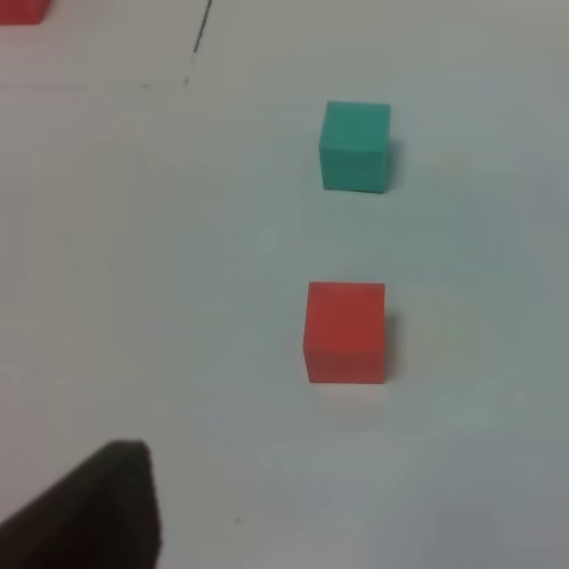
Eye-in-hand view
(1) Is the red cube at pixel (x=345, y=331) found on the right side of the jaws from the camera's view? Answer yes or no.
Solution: No
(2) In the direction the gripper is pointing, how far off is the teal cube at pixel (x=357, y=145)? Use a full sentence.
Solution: Depth-wise, along the approach, the teal cube at pixel (x=357, y=145) lies in front of the fingers by 33.7 cm.
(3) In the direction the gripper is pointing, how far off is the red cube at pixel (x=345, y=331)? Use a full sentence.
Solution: Ignoring sideways offset, the red cube at pixel (x=345, y=331) is ahead of the fingertips along the gripper's pointing direction by 22.3 cm.
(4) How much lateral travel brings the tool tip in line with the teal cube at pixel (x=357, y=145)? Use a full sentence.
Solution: The left/right displacement of the teal cube at pixel (x=357, y=145) relative to the tool tip is 0.4 cm to the left.
